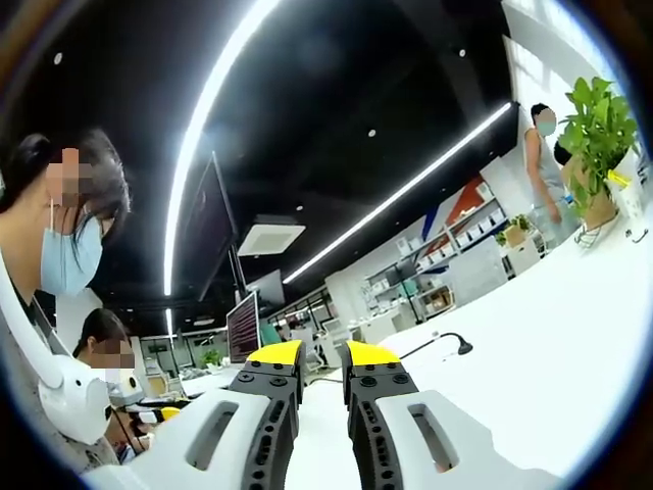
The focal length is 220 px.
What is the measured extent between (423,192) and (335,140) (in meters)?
2.757

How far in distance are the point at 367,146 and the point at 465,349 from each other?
8.653 ft

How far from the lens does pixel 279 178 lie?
8.215 feet

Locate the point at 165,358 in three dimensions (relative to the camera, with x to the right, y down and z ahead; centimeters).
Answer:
(-412.4, 299.0, 383.2)

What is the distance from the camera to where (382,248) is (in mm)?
5415

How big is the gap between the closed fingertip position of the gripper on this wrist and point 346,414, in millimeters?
341

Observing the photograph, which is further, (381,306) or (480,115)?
(381,306)

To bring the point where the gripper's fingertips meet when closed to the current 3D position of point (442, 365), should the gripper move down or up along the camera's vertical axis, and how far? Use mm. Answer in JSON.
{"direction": "down", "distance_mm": 208}

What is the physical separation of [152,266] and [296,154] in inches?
126.50

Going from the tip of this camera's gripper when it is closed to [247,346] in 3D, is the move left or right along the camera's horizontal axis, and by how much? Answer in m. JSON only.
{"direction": "left", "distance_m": 0.268}

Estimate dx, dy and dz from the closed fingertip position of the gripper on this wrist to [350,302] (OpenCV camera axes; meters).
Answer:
(0.625, 1.382, 4.965)

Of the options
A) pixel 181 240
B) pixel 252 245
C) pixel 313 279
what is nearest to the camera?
pixel 181 240

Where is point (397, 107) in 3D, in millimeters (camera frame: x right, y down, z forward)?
(865, -1615, 2067)

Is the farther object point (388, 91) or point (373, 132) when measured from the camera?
point (373, 132)

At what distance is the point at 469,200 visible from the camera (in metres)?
4.122

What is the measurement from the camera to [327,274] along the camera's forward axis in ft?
18.575

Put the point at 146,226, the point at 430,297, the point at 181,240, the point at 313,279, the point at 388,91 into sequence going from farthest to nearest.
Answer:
the point at 313,279 → the point at 430,297 → the point at 181,240 → the point at 146,226 → the point at 388,91

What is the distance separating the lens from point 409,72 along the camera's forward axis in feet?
5.402

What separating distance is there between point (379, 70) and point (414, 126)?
1065 millimetres

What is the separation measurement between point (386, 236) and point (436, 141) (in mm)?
2924

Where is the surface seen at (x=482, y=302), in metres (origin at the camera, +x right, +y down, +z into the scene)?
(0.636, 0.237, 0.671)

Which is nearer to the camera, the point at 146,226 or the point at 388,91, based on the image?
the point at 388,91

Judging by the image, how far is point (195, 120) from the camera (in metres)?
1.274

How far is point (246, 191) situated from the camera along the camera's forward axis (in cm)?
248.6

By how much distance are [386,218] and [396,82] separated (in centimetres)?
313.1

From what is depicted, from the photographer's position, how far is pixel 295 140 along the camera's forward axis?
6.886 feet

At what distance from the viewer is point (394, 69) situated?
159.3 cm
